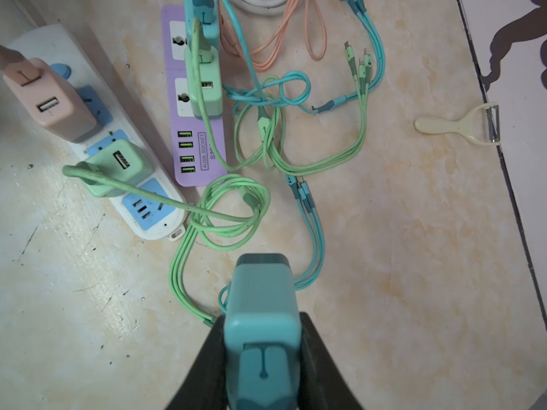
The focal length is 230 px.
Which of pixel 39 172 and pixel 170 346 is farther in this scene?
pixel 170 346

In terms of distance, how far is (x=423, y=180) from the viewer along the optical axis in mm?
342

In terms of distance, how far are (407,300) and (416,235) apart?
0.087 metres

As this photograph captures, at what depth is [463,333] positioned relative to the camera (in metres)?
0.375

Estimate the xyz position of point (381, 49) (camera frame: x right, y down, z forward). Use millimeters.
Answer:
(140, -191, 300)

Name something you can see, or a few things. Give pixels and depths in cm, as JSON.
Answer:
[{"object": "white power strip", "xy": [153, 227], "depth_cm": 20.6}, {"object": "purple power strip", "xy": [192, 170], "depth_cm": 21.5}, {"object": "teal plug", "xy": [263, 298], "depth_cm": 8.2}]

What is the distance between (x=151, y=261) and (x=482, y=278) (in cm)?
48.2

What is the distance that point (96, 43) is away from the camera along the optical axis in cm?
21.0

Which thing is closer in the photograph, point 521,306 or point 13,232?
point 13,232

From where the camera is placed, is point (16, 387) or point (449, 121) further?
point (449, 121)

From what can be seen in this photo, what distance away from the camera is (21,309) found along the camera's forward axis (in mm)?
201

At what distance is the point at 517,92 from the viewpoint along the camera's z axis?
377 mm

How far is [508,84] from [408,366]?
17.17 inches

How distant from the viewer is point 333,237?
11.77 inches

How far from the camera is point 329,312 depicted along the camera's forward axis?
30.0cm

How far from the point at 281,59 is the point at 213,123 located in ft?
0.408

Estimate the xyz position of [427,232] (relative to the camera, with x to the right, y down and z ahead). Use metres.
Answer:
(0.223, 0.037, 0.347)

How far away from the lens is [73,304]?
0.213 meters
